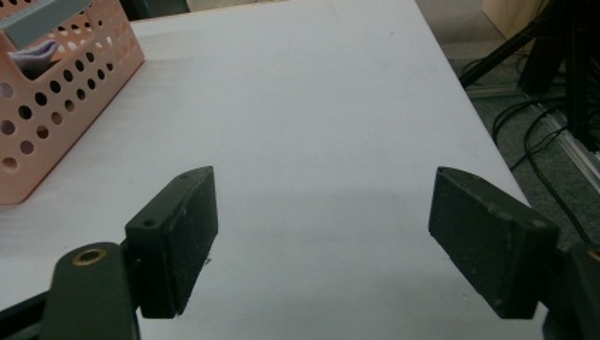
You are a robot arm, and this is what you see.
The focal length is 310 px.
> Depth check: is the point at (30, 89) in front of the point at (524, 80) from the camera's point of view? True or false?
True.
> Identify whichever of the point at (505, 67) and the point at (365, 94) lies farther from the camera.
point at (505, 67)
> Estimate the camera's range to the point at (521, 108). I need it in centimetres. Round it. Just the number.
114
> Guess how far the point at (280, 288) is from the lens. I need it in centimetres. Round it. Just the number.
13
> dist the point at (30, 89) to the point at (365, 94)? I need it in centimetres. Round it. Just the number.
21
